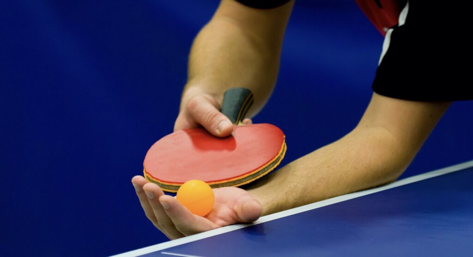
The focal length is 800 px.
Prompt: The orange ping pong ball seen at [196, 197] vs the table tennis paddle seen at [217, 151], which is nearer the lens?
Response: The orange ping pong ball

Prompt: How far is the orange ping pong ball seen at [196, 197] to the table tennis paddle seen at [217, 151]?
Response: 15.3 centimeters

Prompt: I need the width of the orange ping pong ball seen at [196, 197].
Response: 3.8 centimeters

